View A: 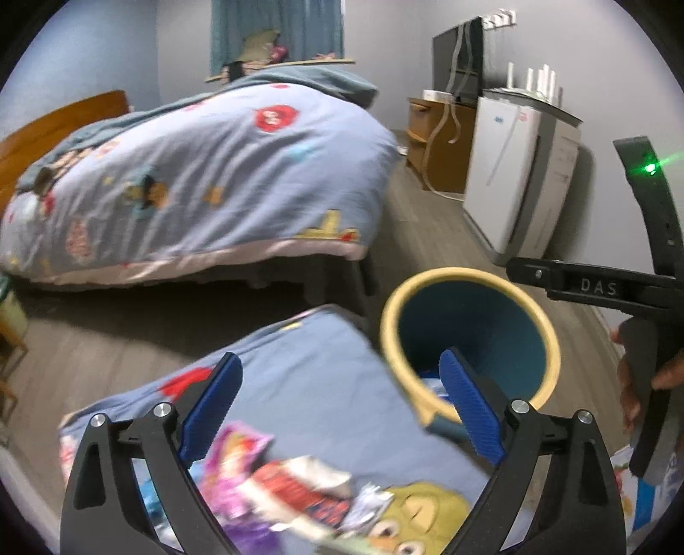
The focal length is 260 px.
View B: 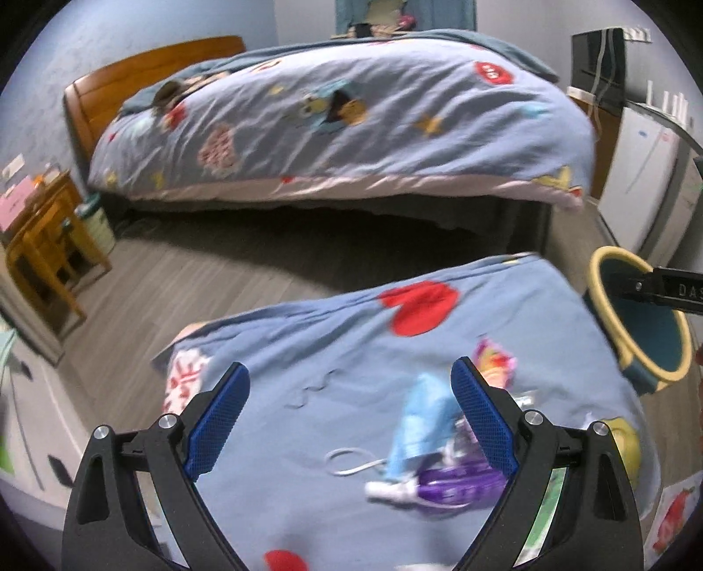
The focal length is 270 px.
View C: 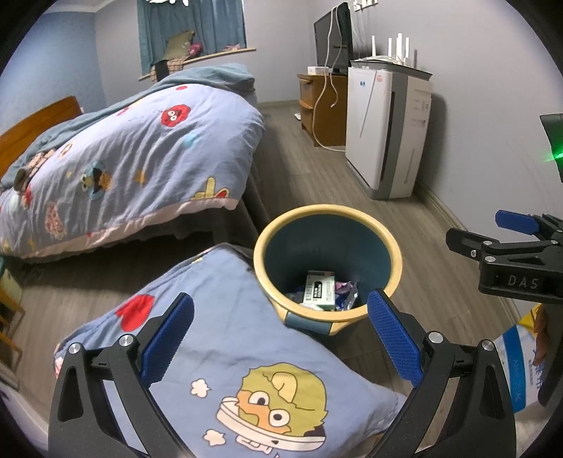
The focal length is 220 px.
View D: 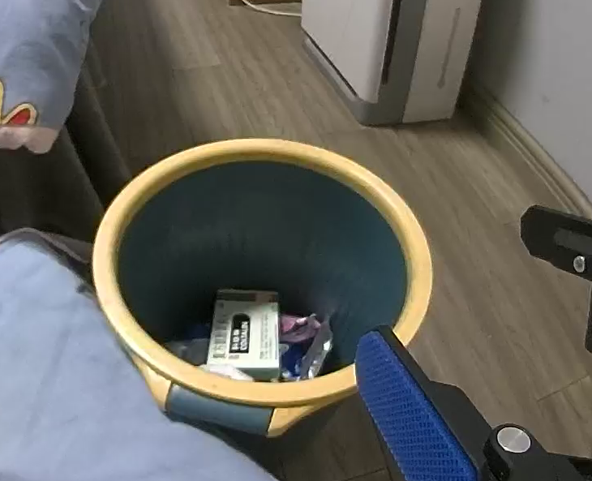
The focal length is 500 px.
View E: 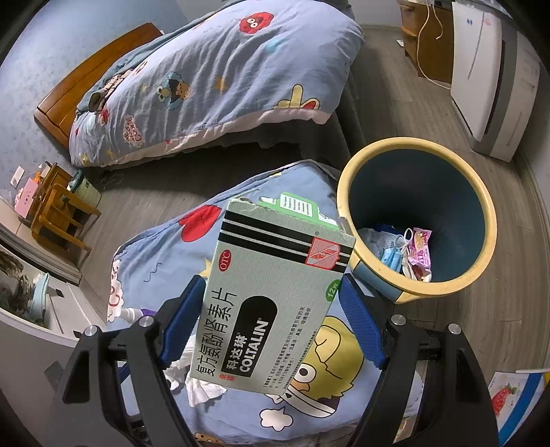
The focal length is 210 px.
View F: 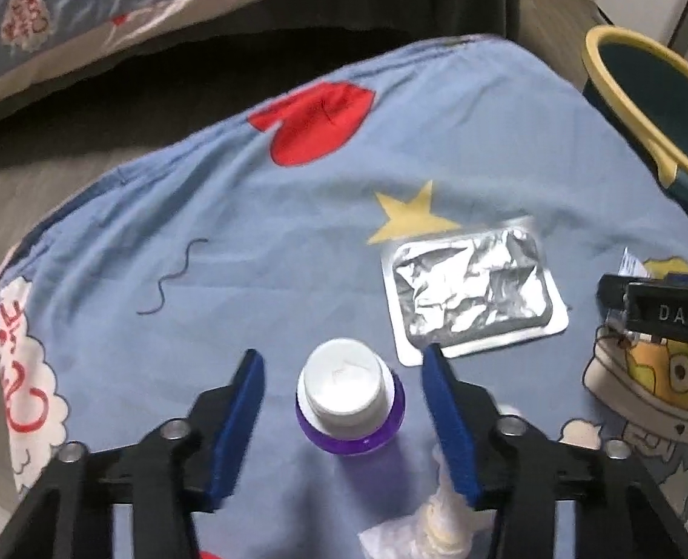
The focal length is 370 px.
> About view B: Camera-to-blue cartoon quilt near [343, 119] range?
0.452 m
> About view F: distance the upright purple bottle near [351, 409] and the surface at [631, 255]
0.214 m
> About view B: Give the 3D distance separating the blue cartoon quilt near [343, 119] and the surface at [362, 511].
0.587 m
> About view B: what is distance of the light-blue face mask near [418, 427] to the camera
0.177 m
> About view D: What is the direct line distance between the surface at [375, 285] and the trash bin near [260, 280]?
0.158 m
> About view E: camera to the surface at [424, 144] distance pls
0.274 m
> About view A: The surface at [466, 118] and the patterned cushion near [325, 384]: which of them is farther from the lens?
The surface at [466, 118]
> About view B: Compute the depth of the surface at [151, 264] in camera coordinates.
0.800 m
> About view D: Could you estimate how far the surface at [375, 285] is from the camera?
0.468 m
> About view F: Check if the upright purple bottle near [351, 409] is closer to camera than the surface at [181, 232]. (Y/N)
Y
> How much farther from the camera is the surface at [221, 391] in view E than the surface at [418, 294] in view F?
0.030 m
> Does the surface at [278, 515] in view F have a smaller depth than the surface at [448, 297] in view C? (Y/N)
Y
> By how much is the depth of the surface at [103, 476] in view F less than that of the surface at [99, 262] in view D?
0.284 m
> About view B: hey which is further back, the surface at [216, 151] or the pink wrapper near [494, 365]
The surface at [216, 151]
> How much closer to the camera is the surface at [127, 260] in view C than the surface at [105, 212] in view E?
0.341 m
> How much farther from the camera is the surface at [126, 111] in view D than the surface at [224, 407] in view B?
0.856 m
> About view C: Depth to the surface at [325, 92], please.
1.114 m
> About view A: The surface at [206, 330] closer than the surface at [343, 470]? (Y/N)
N
